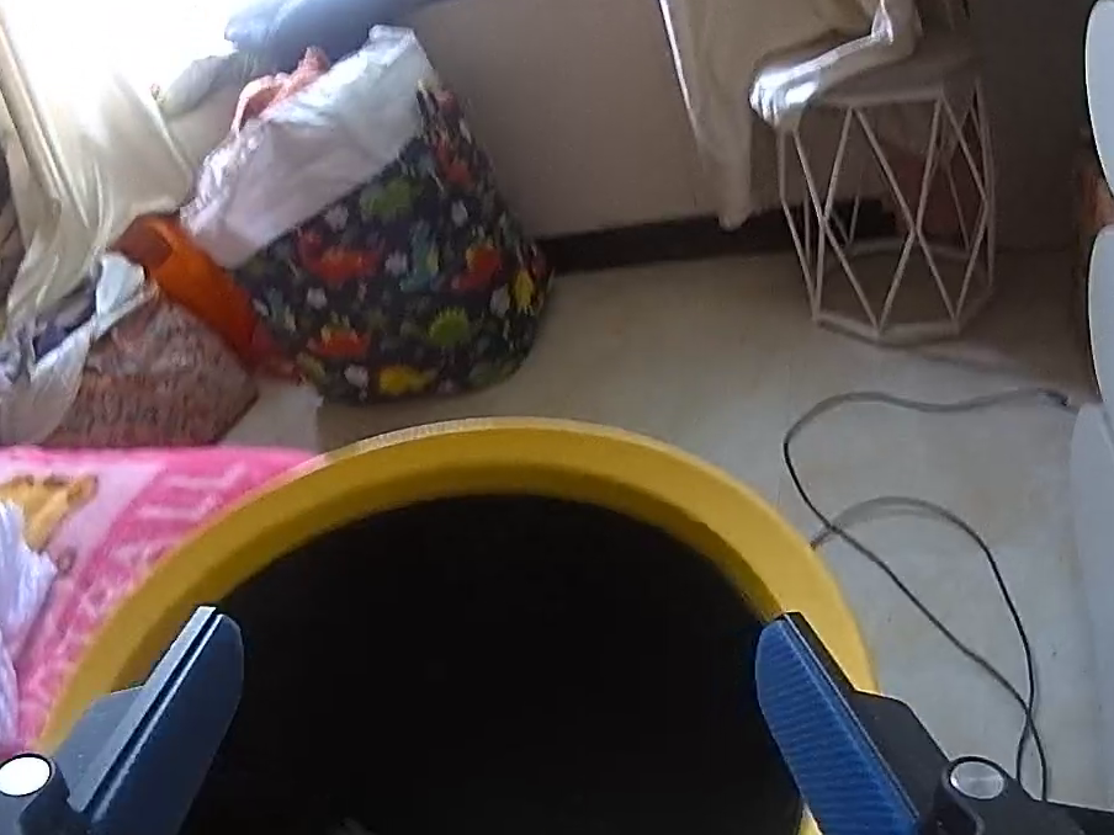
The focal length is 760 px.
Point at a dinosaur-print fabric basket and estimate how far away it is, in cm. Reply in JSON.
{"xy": [413, 285], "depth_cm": 122.7}
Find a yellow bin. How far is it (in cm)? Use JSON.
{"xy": [502, 629], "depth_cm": 31.6}
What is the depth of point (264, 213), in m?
1.135
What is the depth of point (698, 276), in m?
1.416
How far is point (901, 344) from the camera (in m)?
1.057
